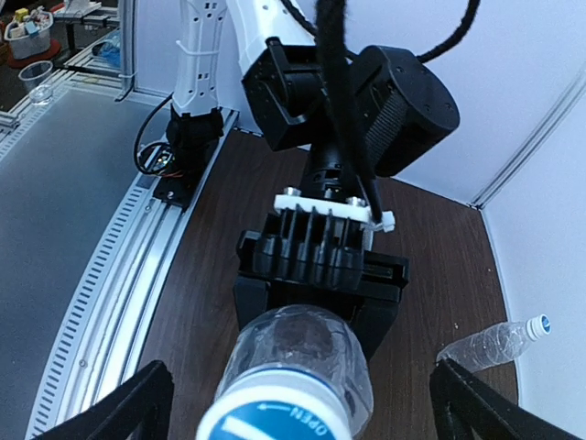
- spatial distance the point at 359,13 to the point at 542,318 (m): 0.59
- depth reading for the point at 541,278 (m): 0.54
- sensor-to-point at 277,85 distance (m): 0.21
- straight-line distance the point at 541,278 to the point at 252,301 (m): 0.69
- point-to-point distance the point at 277,85–the point at 449,328 (m): 0.53
